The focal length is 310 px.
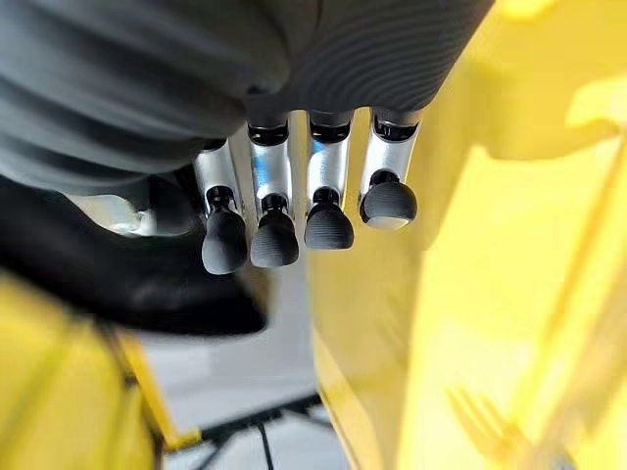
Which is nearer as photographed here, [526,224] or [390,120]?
[390,120]

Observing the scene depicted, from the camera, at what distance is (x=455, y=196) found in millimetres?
208

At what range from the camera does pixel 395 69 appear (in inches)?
2.82

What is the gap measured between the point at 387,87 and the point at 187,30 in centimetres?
5.3

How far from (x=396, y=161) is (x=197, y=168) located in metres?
0.08

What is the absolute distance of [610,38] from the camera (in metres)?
0.12

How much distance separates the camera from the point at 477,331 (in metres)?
0.22

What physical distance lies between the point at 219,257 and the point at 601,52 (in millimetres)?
171

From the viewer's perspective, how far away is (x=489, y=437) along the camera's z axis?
0.761 feet

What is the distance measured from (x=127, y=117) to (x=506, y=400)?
26.1 centimetres

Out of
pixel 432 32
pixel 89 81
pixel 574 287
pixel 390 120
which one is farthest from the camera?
pixel 574 287

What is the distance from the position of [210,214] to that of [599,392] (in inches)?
8.29

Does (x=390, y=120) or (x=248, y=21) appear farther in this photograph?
(x=390, y=120)

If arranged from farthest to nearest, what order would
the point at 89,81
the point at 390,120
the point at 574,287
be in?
the point at 574,287 → the point at 390,120 → the point at 89,81

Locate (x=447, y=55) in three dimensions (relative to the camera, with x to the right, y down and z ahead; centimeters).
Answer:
(3.4, -4.4, 7.0)

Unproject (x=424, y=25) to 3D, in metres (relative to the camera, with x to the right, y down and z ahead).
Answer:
(0.025, -0.045, 0.062)

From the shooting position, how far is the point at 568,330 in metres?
0.16

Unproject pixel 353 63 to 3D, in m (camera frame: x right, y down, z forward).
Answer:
(0.012, -0.041, 0.069)

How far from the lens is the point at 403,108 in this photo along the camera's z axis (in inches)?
3.41

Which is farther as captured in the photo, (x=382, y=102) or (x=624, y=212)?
(x=624, y=212)

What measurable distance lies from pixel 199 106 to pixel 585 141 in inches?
6.44

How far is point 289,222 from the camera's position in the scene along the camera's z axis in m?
0.14

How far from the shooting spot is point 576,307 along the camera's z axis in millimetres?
154
